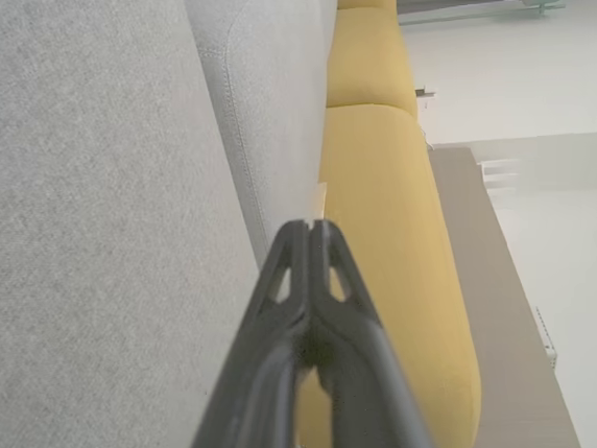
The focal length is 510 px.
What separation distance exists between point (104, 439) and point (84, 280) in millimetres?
72

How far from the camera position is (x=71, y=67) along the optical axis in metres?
0.21

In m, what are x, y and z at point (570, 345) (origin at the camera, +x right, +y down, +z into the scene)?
(0.800, 0.356, 1.503)

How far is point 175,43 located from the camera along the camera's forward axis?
34.3 cm

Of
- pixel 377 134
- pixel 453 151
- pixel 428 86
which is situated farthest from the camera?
pixel 428 86

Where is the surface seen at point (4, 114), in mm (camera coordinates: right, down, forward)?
(-103, -38, 176)

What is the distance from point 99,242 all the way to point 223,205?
20.1 centimetres

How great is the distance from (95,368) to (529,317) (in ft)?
4.23

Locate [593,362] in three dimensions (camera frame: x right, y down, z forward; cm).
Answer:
(83.3, 39.3, 144.2)

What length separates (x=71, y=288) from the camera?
21.0 cm

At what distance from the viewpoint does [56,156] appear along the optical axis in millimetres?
203

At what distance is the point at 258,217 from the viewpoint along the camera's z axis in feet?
2.44

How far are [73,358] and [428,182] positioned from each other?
4.255 feet

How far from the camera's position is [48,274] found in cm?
19.7

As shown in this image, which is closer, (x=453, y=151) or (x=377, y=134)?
(x=377, y=134)

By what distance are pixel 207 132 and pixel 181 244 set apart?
0.12 meters

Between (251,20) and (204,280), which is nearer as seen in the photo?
(204,280)

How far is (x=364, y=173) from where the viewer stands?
1397mm

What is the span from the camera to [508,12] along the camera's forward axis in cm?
336.2

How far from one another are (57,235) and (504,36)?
10.753 feet

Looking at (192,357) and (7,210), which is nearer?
(7,210)

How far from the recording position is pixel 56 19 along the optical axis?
8.15 inches

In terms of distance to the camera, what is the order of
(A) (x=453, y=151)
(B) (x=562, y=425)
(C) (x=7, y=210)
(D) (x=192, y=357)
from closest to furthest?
1. (C) (x=7, y=210)
2. (D) (x=192, y=357)
3. (B) (x=562, y=425)
4. (A) (x=453, y=151)
